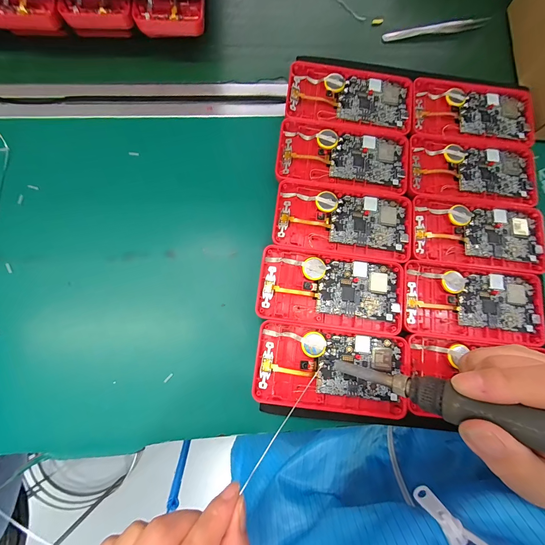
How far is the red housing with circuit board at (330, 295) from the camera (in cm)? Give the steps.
Edges: (258, 282), (403, 302)
True size across the view: about 12.3 cm
Size in the image = sqrt((403 - 258)^2 + (302 - 282)^2) = 146 px
Focal length: about 260 px
Depth = focal length * true size / size in the image = 260 * 12.3 / 146 = 21.9 cm
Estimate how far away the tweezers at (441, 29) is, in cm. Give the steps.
Edges: (381, 39), (487, 21)
True size across the view: about 12.7 cm
Size in the image = sqrt((487 - 381)^2 + (39 - 21)^2) = 108 px
Depth = focal length * true size / size in the image = 260 * 12.7 / 108 = 30.6 cm
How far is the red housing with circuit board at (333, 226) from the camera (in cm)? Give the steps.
Edges: (275, 211), (411, 230)
True size across the view: about 12.1 cm
Size in the image = sqrt((411 - 275)^2 + (230 - 211)^2) = 137 px
Depth = focal length * true size / size in the image = 260 * 12.1 / 137 = 23.0 cm
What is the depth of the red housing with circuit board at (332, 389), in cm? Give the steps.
Edges: (256, 353), (408, 374)
True size across the view: about 12.3 cm
Size in the image = sqrt((408 - 256)^2 + (374 - 353)^2) = 153 px
Depth = focal length * true size / size in the image = 260 * 12.3 / 153 = 20.9 cm
